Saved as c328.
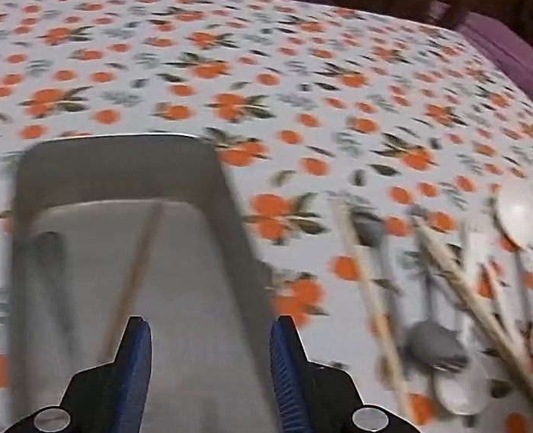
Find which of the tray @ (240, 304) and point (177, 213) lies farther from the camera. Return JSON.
{"result": "point (177, 213)"}
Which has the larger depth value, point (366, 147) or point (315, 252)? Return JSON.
{"result": "point (366, 147)"}
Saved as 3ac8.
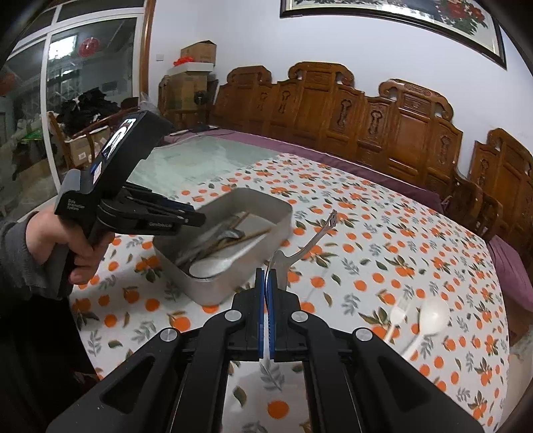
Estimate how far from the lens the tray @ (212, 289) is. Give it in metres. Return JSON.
{"result_m": 0.214}
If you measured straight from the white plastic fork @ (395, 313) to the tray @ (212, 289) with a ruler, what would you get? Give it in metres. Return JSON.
{"result_m": 0.247}
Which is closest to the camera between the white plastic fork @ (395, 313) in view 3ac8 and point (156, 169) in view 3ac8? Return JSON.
{"result": "white plastic fork @ (395, 313) in view 3ac8"}
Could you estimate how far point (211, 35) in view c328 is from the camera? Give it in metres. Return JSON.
{"result_m": 0.523}
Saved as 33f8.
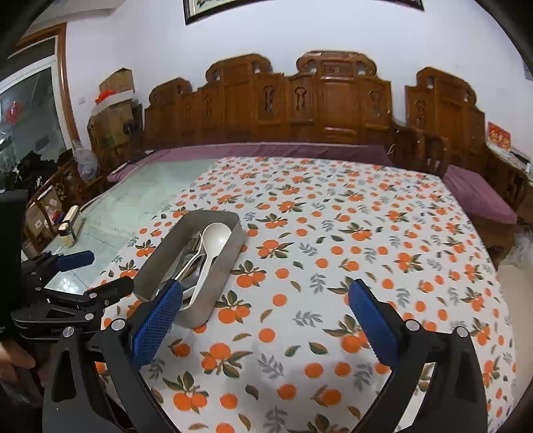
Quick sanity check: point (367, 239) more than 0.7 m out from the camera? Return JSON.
{"result": false}
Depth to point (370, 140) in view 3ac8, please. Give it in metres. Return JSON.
{"result_m": 1.092}
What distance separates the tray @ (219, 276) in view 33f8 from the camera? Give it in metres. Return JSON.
{"result_m": 0.289}
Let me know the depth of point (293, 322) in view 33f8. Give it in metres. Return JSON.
{"result_m": 0.247}
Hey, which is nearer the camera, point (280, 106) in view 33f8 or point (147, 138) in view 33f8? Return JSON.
{"result": "point (280, 106) in view 33f8"}
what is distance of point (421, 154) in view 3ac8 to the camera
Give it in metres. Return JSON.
{"result_m": 0.909}
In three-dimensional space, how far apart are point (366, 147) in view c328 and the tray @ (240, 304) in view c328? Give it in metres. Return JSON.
{"result_m": 0.218}
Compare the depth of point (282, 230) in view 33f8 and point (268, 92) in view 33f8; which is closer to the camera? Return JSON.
{"result": "point (282, 230) in view 33f8"}
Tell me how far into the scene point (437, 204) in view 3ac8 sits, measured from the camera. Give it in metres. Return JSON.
{"result_m": 0.795}
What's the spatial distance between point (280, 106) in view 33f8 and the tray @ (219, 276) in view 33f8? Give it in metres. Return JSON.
{"result_m": 1.262}
